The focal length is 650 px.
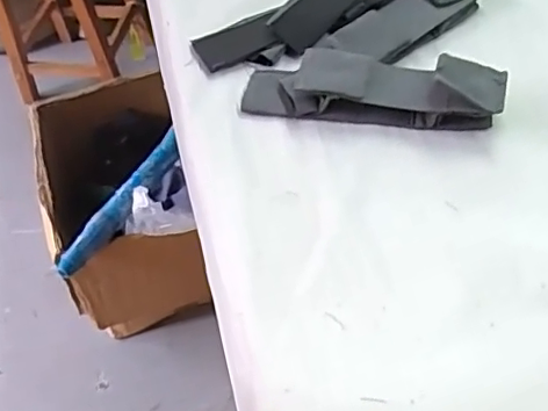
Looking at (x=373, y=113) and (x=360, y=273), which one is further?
(x=373, y=113)

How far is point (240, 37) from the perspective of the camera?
0.545 metres

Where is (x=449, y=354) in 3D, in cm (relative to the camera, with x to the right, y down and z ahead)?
(9.9, 8.4, 36.1)

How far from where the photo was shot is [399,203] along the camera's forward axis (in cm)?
43.7

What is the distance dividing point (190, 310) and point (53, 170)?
0.420 meters

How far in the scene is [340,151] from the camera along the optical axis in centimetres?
47.1

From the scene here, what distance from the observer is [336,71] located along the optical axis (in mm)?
482

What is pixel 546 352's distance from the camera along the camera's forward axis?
35.7cm

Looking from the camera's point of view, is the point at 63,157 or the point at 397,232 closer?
the point at 397,232

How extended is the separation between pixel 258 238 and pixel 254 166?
0.061 meters

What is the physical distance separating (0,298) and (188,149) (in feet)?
3.166

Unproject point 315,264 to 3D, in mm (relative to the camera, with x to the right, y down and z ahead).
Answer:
(26, 37, 411)

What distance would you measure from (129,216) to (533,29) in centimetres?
68.3

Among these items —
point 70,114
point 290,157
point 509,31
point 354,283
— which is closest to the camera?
point 354,283

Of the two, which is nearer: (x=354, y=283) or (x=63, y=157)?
(x=354, y=283)

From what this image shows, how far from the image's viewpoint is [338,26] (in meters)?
0.532

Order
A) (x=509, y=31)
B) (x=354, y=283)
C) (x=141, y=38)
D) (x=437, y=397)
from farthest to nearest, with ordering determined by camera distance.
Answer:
(x=141, y=38), (x=509, y=31), (x=354, y=283), (x=437, y=397)

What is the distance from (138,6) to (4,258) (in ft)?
2.429

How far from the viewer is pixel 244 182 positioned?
45.5 cm

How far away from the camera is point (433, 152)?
18.16 inches

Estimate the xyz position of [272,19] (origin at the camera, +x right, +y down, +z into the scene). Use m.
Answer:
(-0.001, -0.158, 0.548)

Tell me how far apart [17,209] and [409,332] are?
126.4cm

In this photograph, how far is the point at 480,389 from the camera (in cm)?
34.6
